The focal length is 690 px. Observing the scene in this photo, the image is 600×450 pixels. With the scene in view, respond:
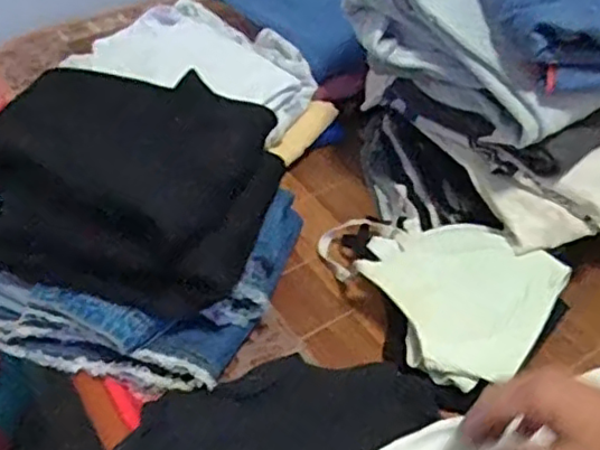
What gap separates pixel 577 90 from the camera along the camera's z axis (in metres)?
0.579

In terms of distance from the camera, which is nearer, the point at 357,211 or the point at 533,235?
the point at 533,235

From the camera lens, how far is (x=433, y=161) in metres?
0.727

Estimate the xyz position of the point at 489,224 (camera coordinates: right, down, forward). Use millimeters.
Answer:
(181, -1, 667)

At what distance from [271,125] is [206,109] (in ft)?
0.210

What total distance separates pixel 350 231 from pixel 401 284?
133mm

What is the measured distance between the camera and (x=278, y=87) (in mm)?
811

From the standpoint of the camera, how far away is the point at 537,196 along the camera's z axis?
0.640 metres

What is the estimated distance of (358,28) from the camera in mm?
700

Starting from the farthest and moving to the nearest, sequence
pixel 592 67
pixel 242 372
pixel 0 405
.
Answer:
pixel 0 405 > pixel 242 372 > pixel 592 67

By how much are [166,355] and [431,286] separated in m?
0.241

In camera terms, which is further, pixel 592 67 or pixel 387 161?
pixel 387 161

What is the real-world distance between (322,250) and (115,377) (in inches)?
9.51

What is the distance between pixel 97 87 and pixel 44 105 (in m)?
0.051

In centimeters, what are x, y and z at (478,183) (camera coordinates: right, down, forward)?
(16.9, -4.0, 66.2)

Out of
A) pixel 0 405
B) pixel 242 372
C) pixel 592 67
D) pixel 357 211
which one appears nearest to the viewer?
pixel 592 67

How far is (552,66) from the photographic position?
56.5 centimetres

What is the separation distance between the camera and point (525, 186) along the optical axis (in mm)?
641

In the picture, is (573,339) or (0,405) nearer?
(573,339)

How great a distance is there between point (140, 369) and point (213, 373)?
7.1 cm

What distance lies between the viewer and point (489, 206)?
662 mm

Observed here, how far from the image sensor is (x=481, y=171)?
0.658 metres

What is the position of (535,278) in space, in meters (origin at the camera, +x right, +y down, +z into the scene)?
(0.211, 0.048, 0.626)
